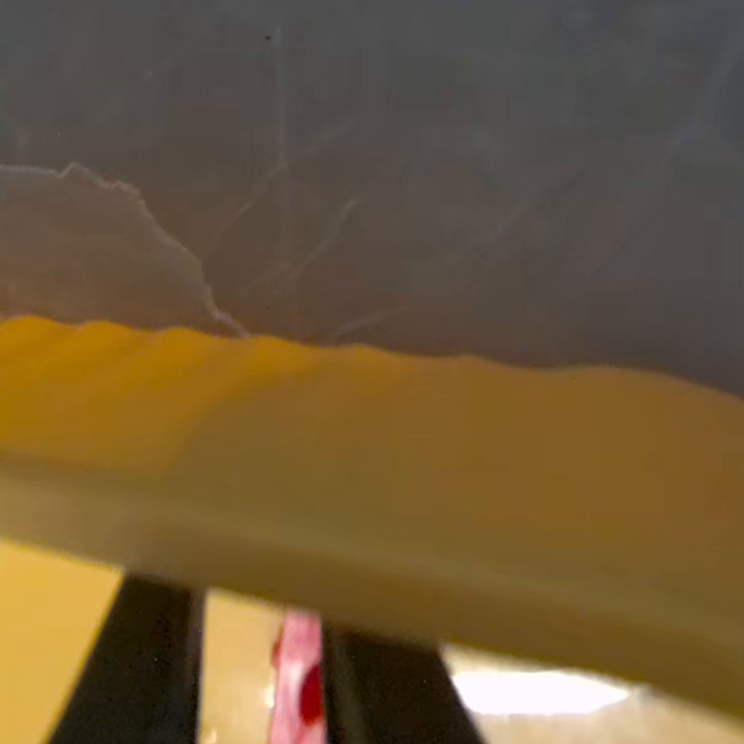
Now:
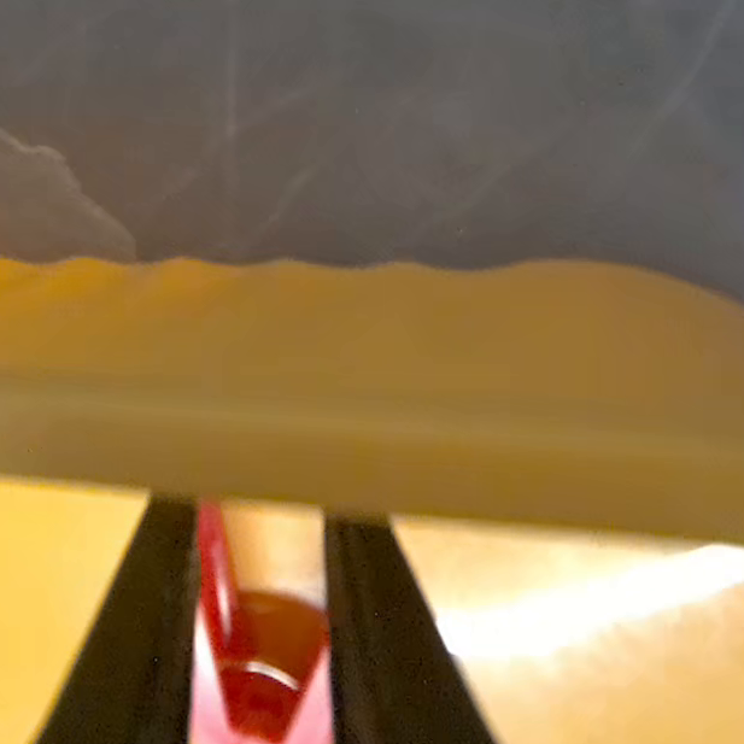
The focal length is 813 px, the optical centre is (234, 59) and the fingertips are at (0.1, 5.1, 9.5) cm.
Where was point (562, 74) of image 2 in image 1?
[583, 104]
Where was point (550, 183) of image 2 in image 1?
[576, 209]
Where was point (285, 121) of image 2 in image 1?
[331, 154]
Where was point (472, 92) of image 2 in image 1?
[498, 124]
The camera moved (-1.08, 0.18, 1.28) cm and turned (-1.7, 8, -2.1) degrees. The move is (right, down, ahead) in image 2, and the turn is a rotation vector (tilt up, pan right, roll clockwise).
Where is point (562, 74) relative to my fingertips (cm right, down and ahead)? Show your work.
Match in image 1: (583, 104)
Lens distortion: small
With the camera's turn undone = (583, 104) rotated by (1.7, -8, 2.1) degrees = (454, 88)
Parallax in x = 454 - 562 = -108 px
Pixels from centre = 454 - 234 = 220 px
Depth = (focal length * move right - pixels from centre * move ahead) / parallax = (813 * (-1.08) - 220 * 1.28) / (-108) = (-878.04 - 281.6) / (-108) = -1159.64 / (-108) = 10.7 cm
Right of the camera = (x - centre x) * depth / focal length = (562 - 234) * 10.7 / 813 = 4.3 cm
Down from the camera = (y - centre y) * depth / focal length = (74 - 59) * 10.7 / 813 = 0.2 cm
From the fingertips = (right, down, depth) - fingertips = (4.3, 0.2, 10.7) - (0.1, 5.1, 9.5) = (4.2, -4.9, 1.2) cm
Between the fingers? no
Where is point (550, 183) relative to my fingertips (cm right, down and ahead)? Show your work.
Match in image 1: (576, 209)
Lens distortion: small
With the camera's turn undone = (576, 209) rotated by (1.7, -8, 2.1) degrees = (443, 188)
Parallax in x = 443 - 550 = -107 px
Pixels from centre = 443 - 234 = 209 px
Depth = (focal length * move right - pixels from centre * move ahead) / parallax = (813 * (-1.08) - 209 * 1.28) / (-107) = (-878.04 - 267.52) / (-107) = -1145.56 / (-107) = 10.7 cm
Right of the camera = (x - centre x) * depth / focal length = (550 - 234) * 10.7 / 813 = 4.2 cm
Down from the camera = (y - centre y) * depth / focal length = (183 - 59) * 10.7 / 813 = 1.6 cm
From the fingertips = (right, down, depth) - fingertips = (4.2, 1.6, 10.7) - (0.1, 5.1, 9.5) = (4.1, -3.5, 1.2) cm
Between the fingers? no
